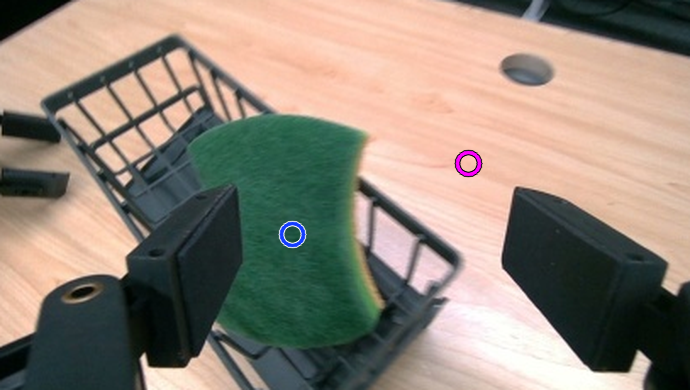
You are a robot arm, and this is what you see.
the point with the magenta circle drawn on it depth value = 299 millimeters
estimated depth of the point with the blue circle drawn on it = 151 millimeters
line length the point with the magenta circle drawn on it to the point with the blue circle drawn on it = 196 millimeters
